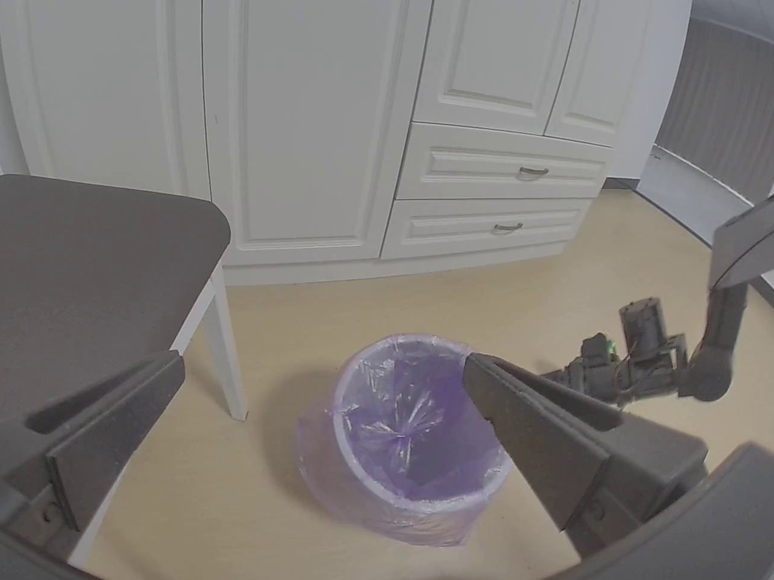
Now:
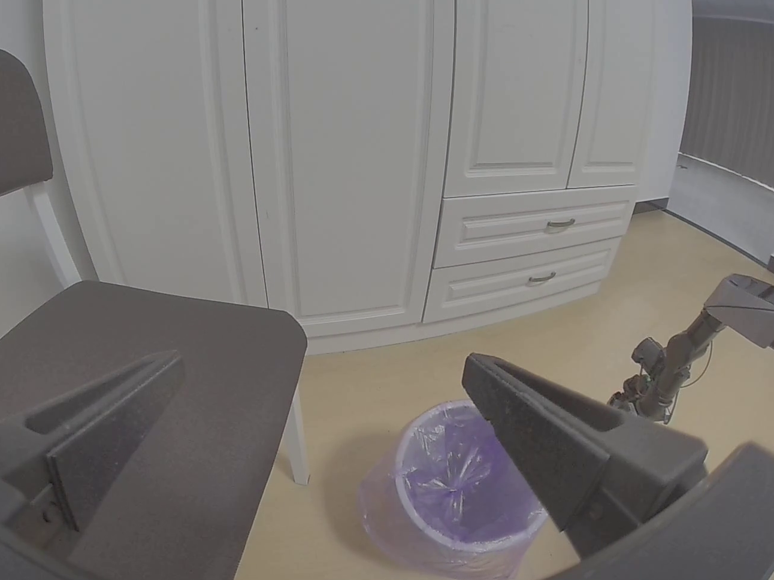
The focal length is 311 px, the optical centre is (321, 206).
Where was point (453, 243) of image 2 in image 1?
[418, 173]
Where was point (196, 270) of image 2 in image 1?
[137, 181]
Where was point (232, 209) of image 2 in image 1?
[178, 110]
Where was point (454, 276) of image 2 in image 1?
[417, 211]
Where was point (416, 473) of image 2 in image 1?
[358, 412]
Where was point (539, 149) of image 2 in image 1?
[519, 87]
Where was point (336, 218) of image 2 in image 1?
[293, 130]
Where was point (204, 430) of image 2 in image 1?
[76, 319]
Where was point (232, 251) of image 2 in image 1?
[177, 160]
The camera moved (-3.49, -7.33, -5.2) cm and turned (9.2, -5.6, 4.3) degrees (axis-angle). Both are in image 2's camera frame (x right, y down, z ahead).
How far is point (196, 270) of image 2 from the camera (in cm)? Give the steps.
In image 1: (137, 181)
Lens distortion: too large to triangulate
Estimated depth: about 65.0 cm
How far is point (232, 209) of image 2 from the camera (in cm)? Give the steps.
In image 1: (178, 110)
Lens distortion: too large to triangulate
Estimated depth: about 60.8 cm
